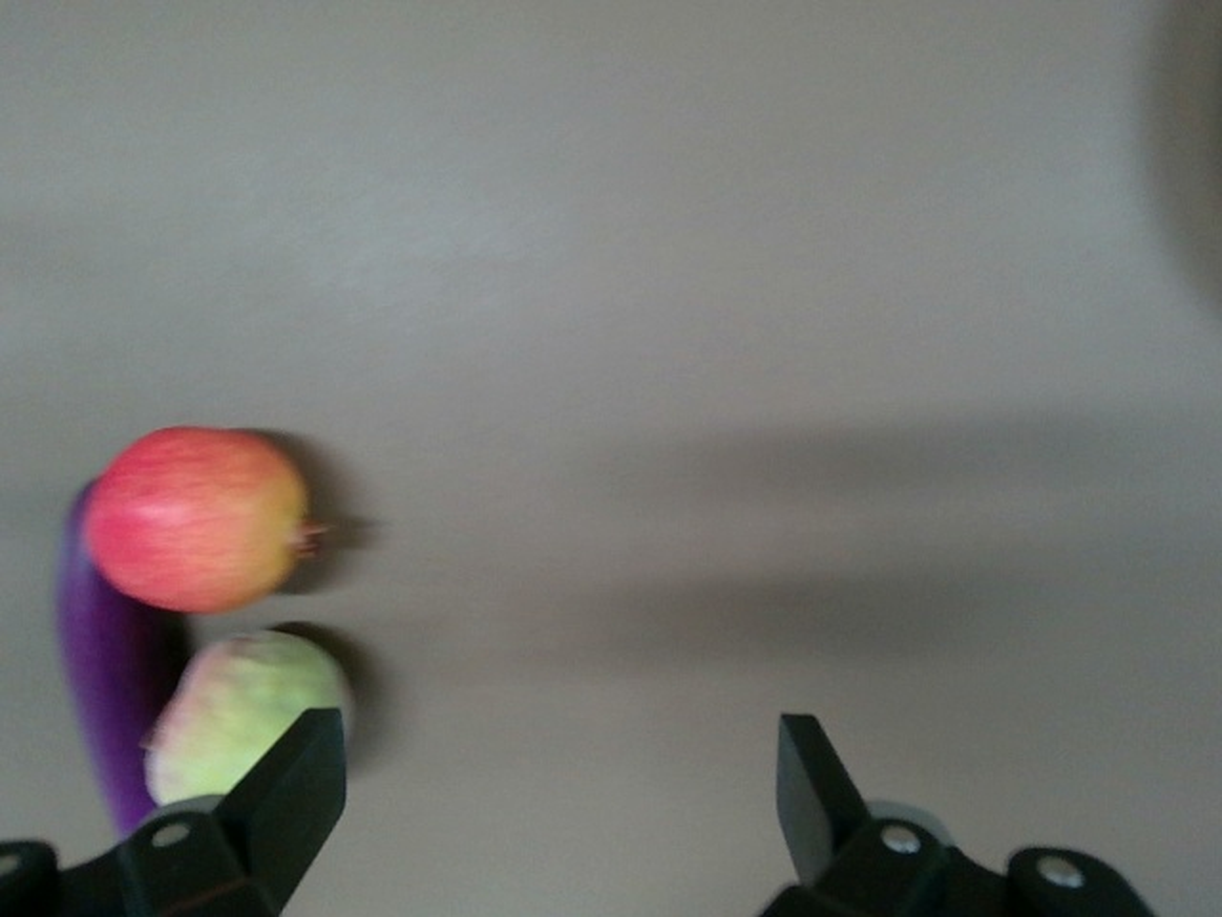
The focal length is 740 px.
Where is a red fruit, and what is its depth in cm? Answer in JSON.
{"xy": [197, 526], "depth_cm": 27.7}
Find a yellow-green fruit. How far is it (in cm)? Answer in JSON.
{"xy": [243, 688], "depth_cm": 29.7}
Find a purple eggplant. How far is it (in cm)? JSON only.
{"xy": [125, 650], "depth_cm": 32.4}
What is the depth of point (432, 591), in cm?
34.6
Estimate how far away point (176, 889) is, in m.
0.095
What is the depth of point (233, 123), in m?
0.317
